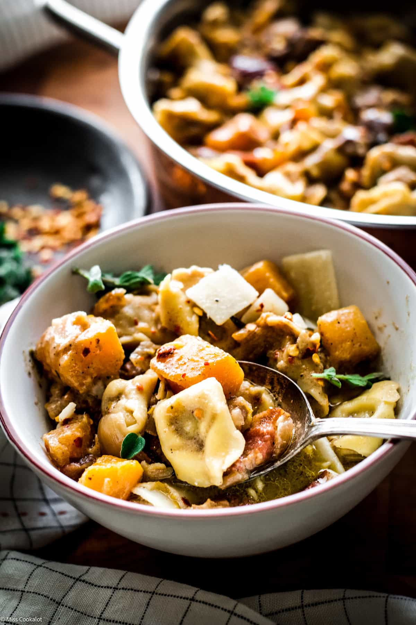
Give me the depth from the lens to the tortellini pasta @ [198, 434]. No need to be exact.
About 13 inches
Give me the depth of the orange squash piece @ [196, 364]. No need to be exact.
About 14 inches
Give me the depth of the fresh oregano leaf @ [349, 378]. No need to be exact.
About 14 inches
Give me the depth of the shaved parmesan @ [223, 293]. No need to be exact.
About 15 inches
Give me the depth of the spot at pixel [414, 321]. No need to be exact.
About 14 inches
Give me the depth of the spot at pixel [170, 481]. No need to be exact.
About 14 inches
